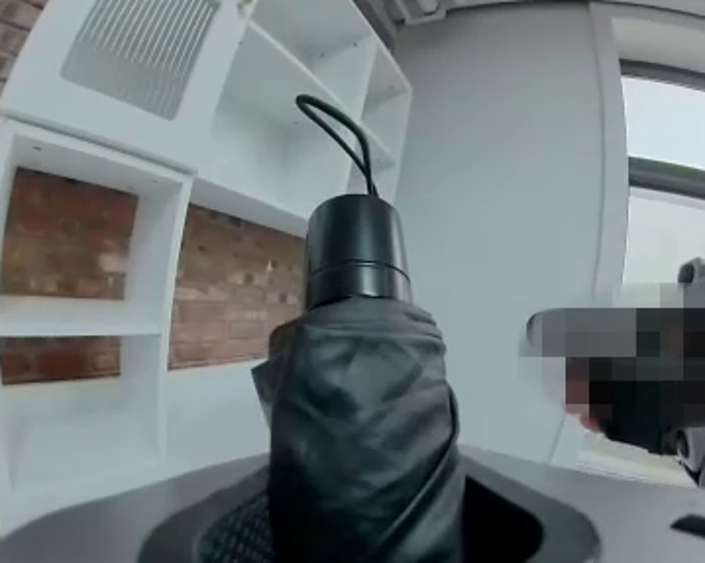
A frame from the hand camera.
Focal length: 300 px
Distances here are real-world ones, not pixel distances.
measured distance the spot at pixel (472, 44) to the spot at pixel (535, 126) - 59cm
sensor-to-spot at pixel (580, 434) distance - 84cm
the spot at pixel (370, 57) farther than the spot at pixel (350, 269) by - 67cm
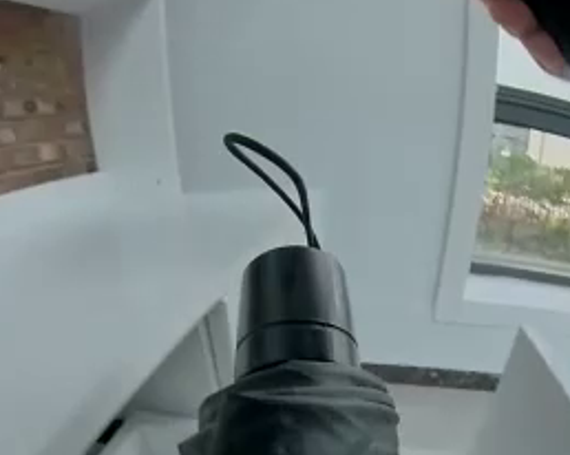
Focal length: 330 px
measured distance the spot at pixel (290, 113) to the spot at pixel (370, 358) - 92cm
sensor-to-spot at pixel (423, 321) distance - 114cm
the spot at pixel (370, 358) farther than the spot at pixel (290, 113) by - 17cm
